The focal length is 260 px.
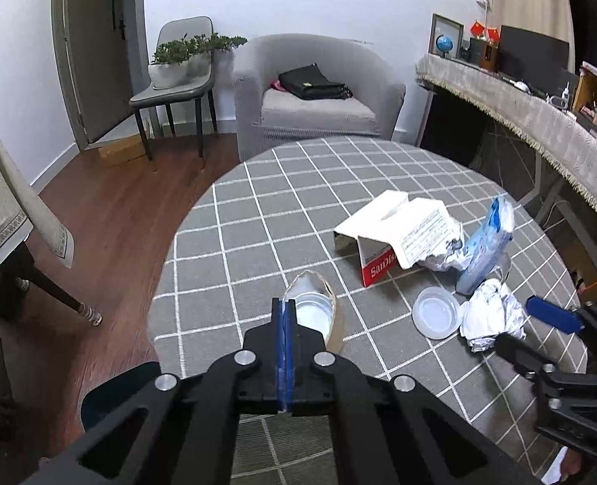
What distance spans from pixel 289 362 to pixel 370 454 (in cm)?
4.5

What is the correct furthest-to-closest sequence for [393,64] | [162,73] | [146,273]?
[393,64], [162,73], [146,273]

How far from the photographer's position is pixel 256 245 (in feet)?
0.693

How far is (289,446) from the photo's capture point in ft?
0.361

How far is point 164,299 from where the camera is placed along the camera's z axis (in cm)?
16.7

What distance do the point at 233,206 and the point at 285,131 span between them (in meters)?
0.843

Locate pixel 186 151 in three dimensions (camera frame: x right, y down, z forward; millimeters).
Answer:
(-667, -550, 1393)

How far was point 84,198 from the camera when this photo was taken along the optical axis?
1074mm

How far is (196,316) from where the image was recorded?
0.532 ft

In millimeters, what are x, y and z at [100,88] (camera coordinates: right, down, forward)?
(-1747, -1390, 1499)

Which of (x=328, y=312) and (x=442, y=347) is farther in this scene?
(x=442, y=347)

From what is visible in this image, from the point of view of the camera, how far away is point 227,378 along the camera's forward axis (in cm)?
6.8

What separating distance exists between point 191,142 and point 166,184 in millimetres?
492

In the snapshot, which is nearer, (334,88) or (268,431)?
(268,431)

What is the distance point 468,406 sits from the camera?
0.122 metres

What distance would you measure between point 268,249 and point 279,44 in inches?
53.39

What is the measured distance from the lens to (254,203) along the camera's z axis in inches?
9.81
